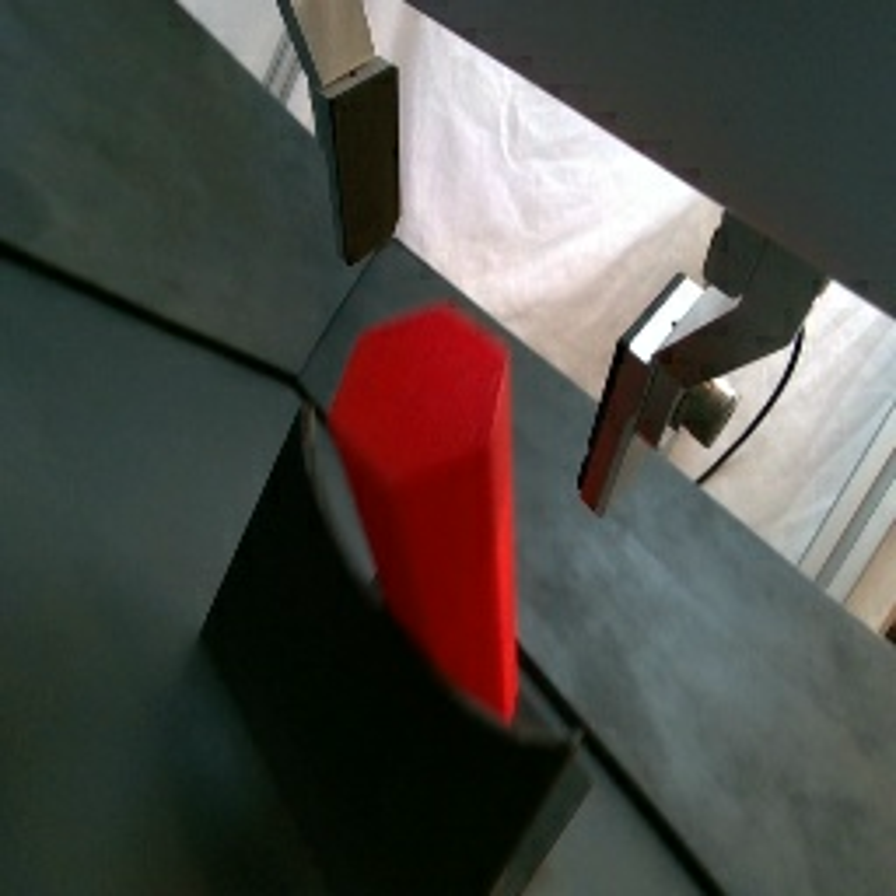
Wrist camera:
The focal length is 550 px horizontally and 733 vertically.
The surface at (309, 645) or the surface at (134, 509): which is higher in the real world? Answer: the surface at (309, 645)
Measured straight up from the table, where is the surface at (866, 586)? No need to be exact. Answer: 169 millimetres
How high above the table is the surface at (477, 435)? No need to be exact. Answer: 109 millimetres
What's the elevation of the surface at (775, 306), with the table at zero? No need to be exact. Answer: 151 millimetres
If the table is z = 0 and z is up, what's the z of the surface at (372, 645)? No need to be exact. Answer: 48 millimetres
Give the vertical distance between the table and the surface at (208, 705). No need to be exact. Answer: 0 millimetres
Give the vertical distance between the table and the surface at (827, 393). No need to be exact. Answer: 266 millimetres
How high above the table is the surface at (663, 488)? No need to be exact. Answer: 129 millimetres
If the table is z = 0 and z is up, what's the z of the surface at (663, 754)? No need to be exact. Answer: 25 millimetres
